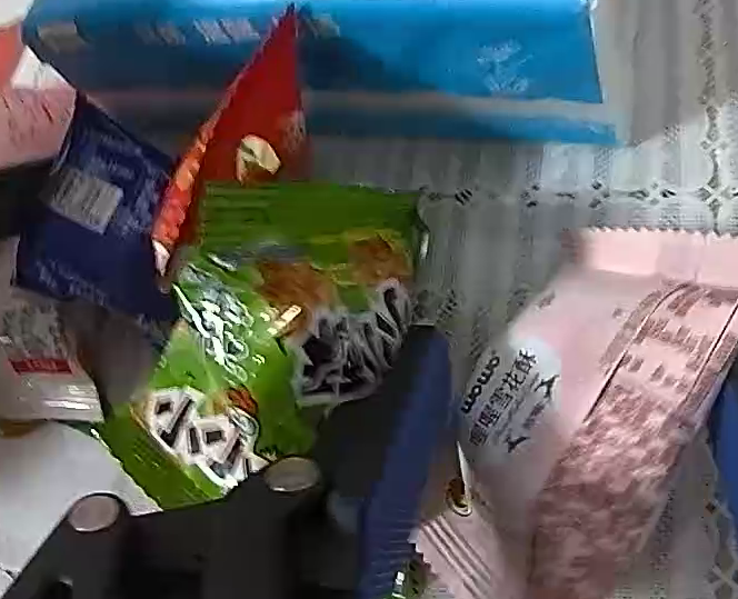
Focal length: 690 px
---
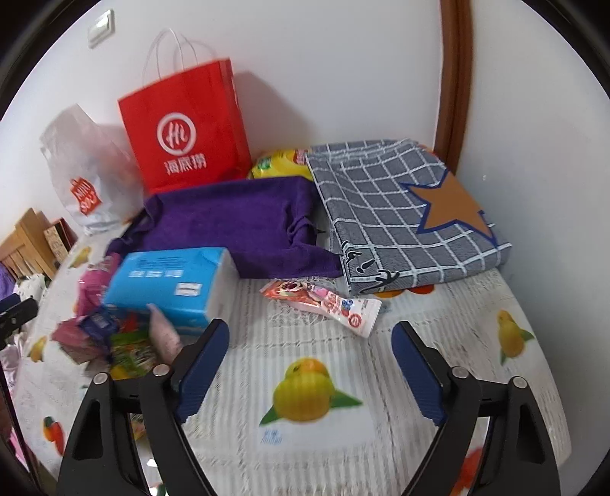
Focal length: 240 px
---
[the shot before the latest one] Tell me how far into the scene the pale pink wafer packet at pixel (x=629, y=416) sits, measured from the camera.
approximately 4.0 inches
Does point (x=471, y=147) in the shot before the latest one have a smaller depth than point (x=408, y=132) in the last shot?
yes
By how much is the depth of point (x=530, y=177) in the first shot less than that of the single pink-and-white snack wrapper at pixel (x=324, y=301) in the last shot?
3.2 inches
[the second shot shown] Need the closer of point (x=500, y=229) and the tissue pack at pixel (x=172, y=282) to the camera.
the tissue pack at pixel (x=172, y=282)
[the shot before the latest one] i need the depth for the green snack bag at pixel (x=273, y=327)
approximately 4.1 inches
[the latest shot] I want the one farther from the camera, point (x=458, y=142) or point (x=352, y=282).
point (x=458, y=142)
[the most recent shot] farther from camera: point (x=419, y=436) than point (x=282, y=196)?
no
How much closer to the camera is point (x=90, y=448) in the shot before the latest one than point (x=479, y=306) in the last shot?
2.3 inches
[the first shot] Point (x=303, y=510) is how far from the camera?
approximately 3.2 inches
